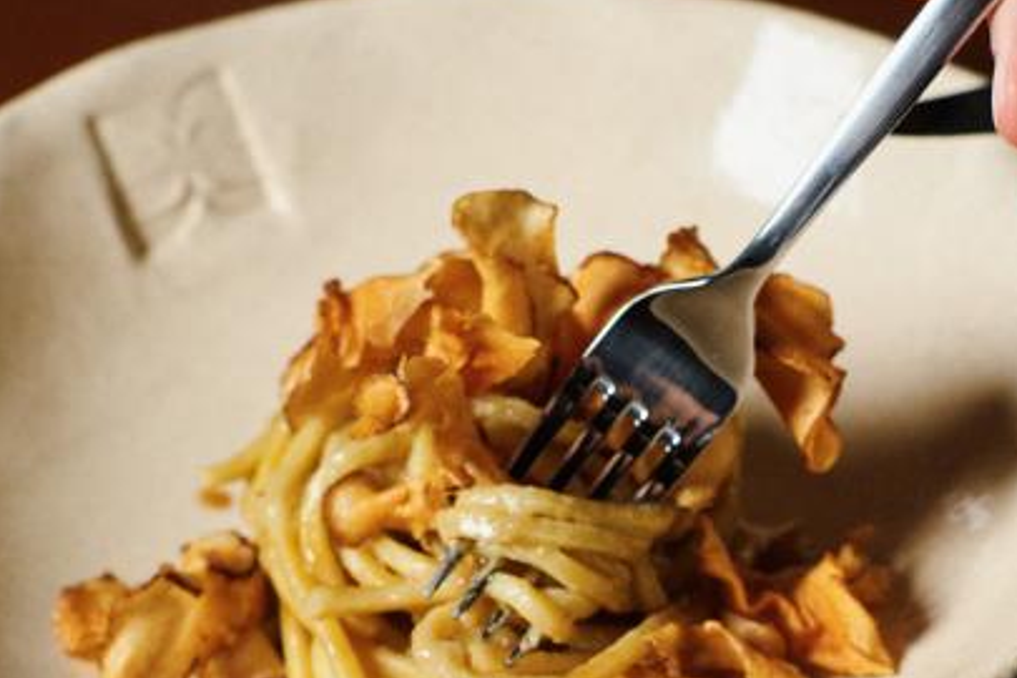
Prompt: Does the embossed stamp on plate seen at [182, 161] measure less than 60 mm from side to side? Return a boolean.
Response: true

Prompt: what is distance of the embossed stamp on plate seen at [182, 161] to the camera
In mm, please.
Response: The camera is separated from the embossed stamp on plate seen at [182, 161] by 704 mm.

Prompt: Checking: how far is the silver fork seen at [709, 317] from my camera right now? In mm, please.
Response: Looking through the camera, the silver fork seen at [709, 317] is about 607 mm away.

